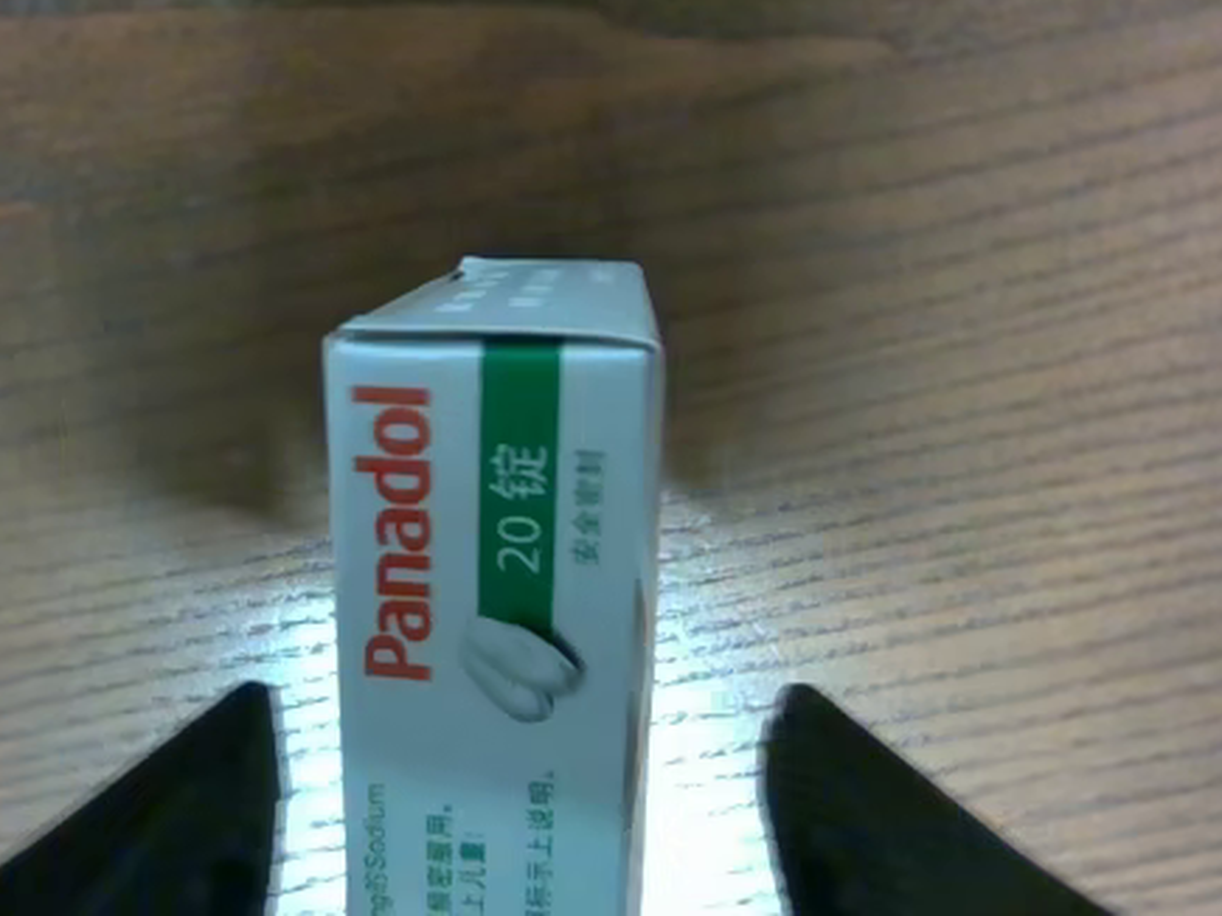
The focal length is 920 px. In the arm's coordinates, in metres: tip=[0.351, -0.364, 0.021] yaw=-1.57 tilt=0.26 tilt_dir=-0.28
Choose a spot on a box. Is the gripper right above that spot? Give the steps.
Box: pixel (498, 372)
Going straight down, the gripper lands at: (506, 734)
Offset right in the picture ≈ -0.002 m
Offset up in the picture ≈ 0.042 m
Picture right, in the arm's axes = (cos(yaw), sin(yaw)) = (cos(-1.57), sin(-1.57)) = (0.001, -1.000)
Picture up, in the arm's axes = (-sin(yaw), cos(yaw)) = (1.000, 0.001)
Move = offset right · picture right + offset up · picture up = -0.002 · (0.001, -1.000) + 0.042 · (1.000, 0.001) = (0.042, 0.002) m
New position = tip + move = (0.351, -0.364) + (0.042, 0.002) = (0.393, -0.362) m
Length of the move = √(0.042² + 0.002²) = 0.042 m
Lined up (within 0.02 m)? 0.042 ≥ 0.02, so no
